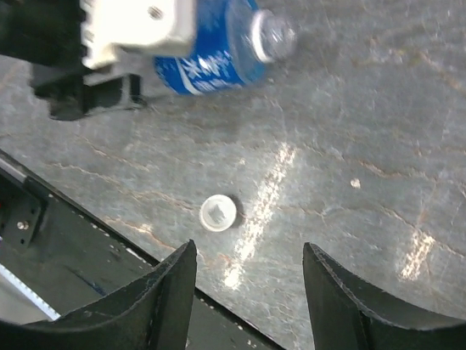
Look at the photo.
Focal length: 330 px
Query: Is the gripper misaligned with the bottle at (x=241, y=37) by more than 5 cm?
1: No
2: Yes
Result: 1: No
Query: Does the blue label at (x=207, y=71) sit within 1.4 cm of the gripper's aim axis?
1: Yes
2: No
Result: 2: No
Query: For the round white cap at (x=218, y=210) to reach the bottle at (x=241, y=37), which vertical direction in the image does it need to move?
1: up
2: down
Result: 1: up
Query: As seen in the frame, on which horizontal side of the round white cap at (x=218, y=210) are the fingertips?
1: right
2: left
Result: 1: right
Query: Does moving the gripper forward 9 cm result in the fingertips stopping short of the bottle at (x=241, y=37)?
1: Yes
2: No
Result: 1: Yes
